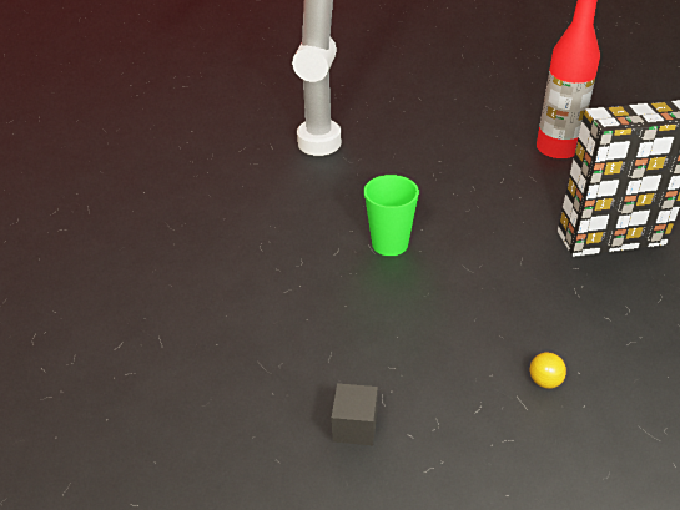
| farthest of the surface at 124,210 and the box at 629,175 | the surface at 124,210 |
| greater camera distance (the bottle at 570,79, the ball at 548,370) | the bottle |
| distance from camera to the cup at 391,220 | 97.9 cm |
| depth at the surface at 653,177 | 94.3 cm |
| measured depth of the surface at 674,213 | 99.6 cm |
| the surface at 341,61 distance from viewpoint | 150.3 cm |
